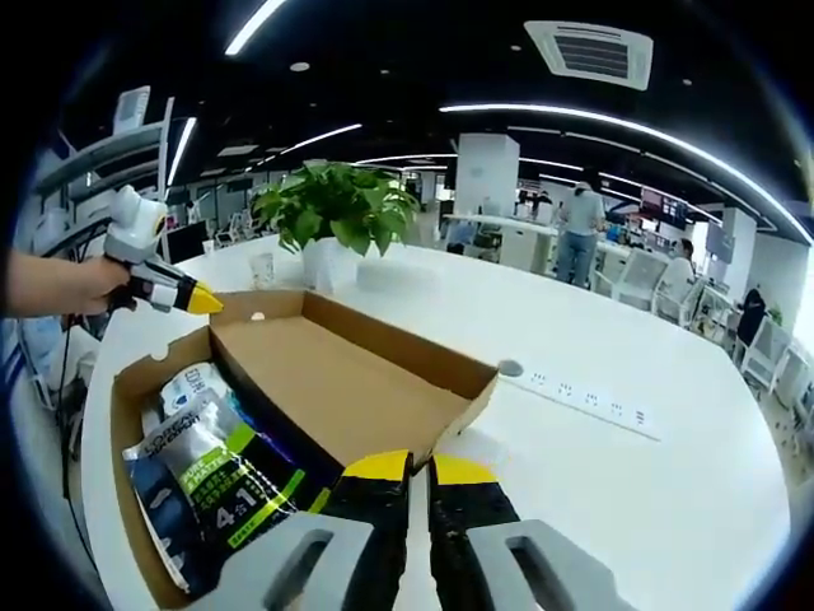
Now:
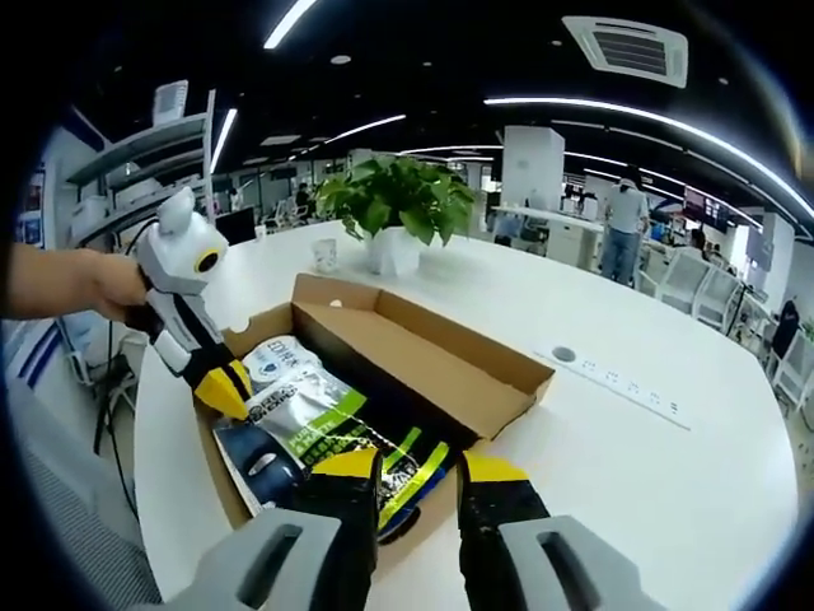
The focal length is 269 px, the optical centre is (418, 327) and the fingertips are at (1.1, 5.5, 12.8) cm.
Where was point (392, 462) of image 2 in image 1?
[275, 507]
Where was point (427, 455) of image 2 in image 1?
[312, 499]
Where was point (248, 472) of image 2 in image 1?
[150, 506]
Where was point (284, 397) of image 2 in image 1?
[182, 428]
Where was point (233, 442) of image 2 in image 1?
[139, 473]
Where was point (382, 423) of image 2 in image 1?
[267, 463]
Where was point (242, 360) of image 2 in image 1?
[161, 391]
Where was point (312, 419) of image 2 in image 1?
[204, 454]
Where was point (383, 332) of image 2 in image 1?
[305, 342]
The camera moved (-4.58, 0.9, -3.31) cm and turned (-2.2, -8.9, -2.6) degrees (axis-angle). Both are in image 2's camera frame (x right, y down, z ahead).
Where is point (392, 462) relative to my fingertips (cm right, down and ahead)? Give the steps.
Same point in image 1: (275, 507)
Lens distortion: too large to triangulate
Depth ≈ 15.7 cm
Right of the camera ≈ -1.7 cm
Down from the camera ≈ 8.7 cm
Offset = (right, down, depth) - fingertips = (-1.7, 8.7, 15.7) - (1.1, 5.5, 12.8) = (-2.8, 3.2, 2.9) cm
Would the fingertips close on that exact spot? no
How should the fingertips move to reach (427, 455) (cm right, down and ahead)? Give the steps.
Same point in image 1: (312, 499)
Lens distortion: too large to triangulate
Depth ≈ 16.2 cm
Right of the camera ≈ 0.6 cm
Down from the camera ≈ 8.4 cm
Offset = (right, down, depth) - fingertips = (0.6, 8.4, 16.2) - (1.1, 5.5, 12.8) = (-0.5, 2.9, 3.4) cm
Would the fingertips close on that exact spot? no
